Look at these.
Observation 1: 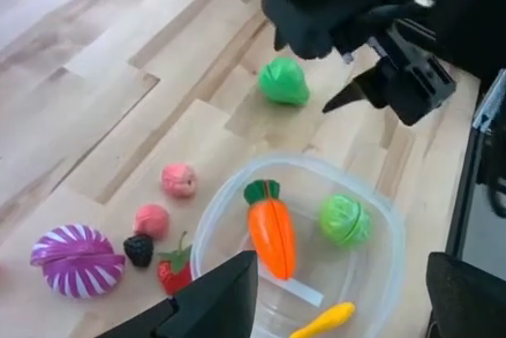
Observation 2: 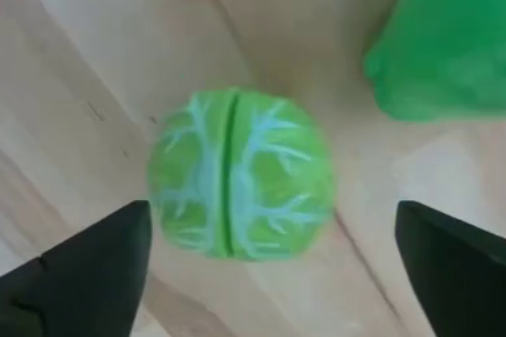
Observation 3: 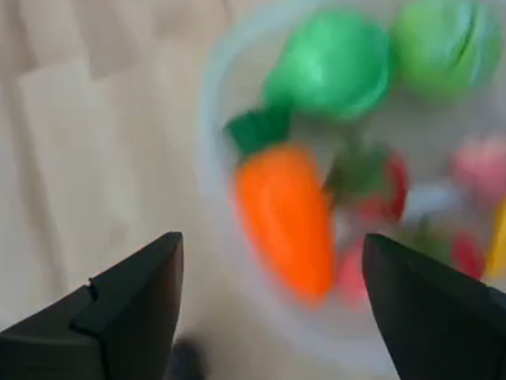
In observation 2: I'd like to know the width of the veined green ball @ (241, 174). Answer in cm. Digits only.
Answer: 4.8
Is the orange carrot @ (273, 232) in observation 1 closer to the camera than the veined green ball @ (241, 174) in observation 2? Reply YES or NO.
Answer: NO.
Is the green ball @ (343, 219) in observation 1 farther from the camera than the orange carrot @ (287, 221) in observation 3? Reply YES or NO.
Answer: YES.
